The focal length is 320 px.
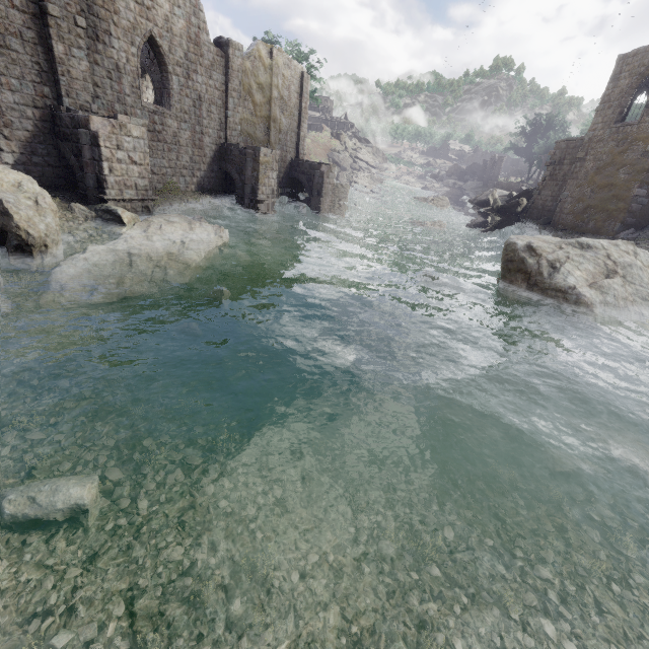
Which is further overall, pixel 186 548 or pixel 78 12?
pixel 78 12

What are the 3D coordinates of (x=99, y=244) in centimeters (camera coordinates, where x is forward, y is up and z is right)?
(1047, 257, -725)

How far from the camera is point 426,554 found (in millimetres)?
4641

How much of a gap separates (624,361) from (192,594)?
12.6 meters

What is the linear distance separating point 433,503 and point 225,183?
23228 millimetres

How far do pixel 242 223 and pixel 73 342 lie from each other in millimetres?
12575

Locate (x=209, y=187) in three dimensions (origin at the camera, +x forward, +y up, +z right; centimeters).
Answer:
(2148, 910, -762)

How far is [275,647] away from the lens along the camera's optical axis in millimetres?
3590

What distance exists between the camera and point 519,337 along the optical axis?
1113 centimetres

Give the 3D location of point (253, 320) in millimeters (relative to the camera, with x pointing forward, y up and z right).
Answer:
(9977, 109, -2198)

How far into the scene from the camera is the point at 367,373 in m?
8.74

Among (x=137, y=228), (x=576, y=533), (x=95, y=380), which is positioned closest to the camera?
(x=576, y=533)

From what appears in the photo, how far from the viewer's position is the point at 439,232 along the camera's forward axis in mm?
27938

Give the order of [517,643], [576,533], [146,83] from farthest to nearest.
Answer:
[146,83] > [576,533] > [517,643]

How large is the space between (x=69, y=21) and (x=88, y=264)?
10716mm

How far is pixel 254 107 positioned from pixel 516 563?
27.3 m

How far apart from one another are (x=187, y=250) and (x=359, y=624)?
36.1 ft

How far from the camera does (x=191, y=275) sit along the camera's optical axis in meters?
11.0

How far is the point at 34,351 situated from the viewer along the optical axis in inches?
268

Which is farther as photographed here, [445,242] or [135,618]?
[445,242]

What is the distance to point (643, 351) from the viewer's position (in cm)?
1051

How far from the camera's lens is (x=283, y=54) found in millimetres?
24469

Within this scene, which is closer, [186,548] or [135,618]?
[135,618]
